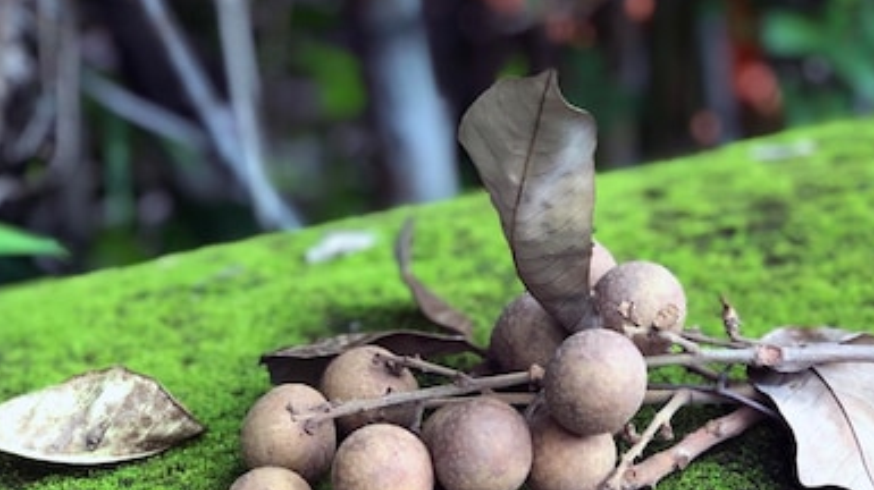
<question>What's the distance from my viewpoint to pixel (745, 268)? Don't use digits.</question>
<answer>seventy centimetres</answer>
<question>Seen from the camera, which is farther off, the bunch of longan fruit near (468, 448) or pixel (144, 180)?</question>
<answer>pixel (144, 180)</answer>
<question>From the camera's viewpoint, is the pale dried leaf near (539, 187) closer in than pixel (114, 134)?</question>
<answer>yes</answer>
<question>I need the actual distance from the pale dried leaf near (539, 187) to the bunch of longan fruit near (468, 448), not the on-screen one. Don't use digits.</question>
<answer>six centimetres</answer>
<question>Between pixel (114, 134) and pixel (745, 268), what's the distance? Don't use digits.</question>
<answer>fifty-four centimetres</answer>
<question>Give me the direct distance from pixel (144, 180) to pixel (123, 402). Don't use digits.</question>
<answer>sixty-eight centimetres</answer>
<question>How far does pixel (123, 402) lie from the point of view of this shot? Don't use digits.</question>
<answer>fifty-eight centimetres</answer>
